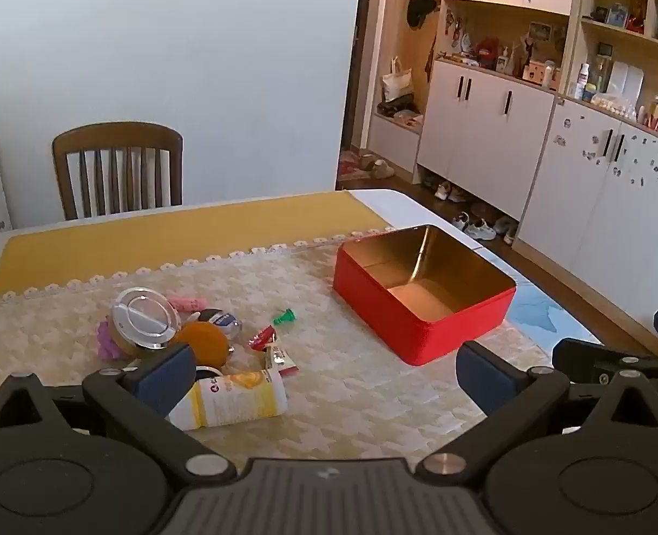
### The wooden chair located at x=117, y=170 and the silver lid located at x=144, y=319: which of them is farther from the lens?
wooden chair

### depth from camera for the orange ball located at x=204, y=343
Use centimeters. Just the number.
38.5

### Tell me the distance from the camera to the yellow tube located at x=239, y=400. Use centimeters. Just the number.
33.7

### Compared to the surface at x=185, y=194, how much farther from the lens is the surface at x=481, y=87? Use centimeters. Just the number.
84.0

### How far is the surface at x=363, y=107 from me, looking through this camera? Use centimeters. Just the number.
319.5

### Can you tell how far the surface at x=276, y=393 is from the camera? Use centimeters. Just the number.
34.9

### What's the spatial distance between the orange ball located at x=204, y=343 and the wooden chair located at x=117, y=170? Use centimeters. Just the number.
105.4

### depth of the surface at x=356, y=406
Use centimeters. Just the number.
39.6

